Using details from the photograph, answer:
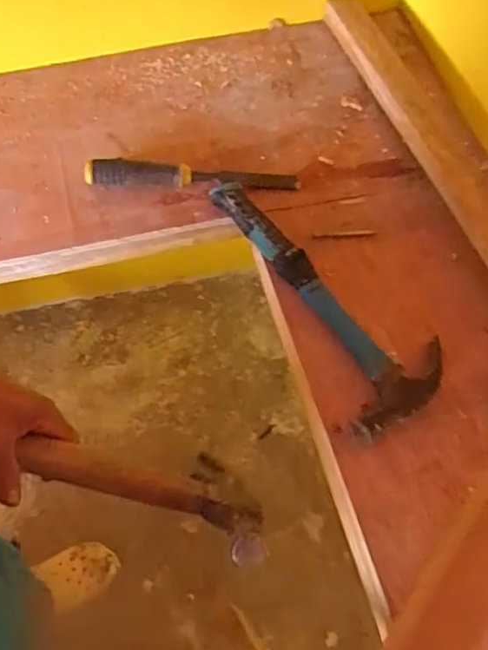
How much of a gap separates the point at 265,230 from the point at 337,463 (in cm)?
25.8

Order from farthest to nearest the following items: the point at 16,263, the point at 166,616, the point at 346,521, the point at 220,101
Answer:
the point at 166,616 > the point at 220,101 > the point at 16,263 > the point at 346,521

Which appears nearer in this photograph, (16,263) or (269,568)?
(16,263)

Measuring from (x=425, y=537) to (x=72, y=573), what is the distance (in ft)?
2.68

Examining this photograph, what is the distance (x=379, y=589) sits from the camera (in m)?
0.54

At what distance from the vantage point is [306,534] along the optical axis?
1224 millimetres

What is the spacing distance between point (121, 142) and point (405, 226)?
0.36 metres

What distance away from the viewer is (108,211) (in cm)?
65.7

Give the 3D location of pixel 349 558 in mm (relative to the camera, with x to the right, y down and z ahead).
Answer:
(203, 456, 1194)

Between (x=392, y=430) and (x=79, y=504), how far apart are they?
2.834 ft

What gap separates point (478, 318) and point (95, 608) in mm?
944

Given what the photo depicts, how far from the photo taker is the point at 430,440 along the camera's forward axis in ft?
1.89

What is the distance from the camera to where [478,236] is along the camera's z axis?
2.047ft

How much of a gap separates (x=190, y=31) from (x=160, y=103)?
148 millimetres

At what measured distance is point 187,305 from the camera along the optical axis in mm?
1414

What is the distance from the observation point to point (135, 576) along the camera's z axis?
118.4cm

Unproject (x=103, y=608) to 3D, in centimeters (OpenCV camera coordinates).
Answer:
(-28.4, 56.0, 115.5)

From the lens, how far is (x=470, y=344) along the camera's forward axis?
624 millimetres

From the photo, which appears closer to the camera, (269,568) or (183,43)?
(183,43)

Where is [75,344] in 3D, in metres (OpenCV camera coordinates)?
(-0.408, 0.042, 1.348)

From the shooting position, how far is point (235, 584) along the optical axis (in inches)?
47.04

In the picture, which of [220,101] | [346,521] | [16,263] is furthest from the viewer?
[220,101]

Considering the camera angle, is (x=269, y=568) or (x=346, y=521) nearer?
(x=346, y=521)
